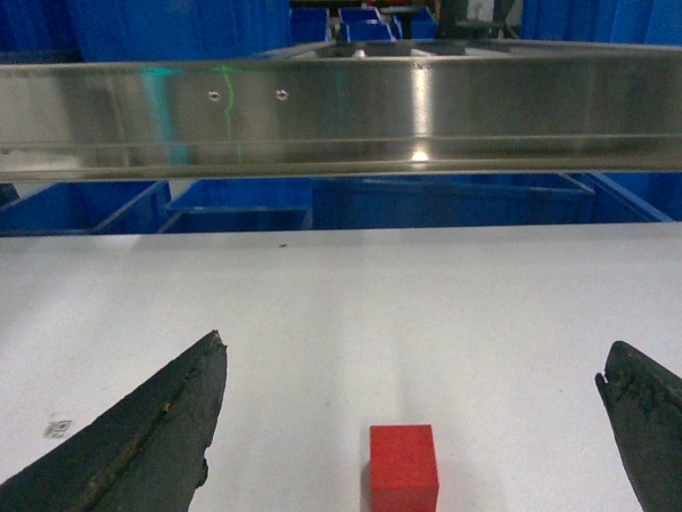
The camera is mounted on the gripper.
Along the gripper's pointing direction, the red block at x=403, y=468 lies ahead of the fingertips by 6.8 centimeters.
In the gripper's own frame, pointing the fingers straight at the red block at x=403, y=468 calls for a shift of 0.5 centimeters to the right and 14.3 centimeters down.
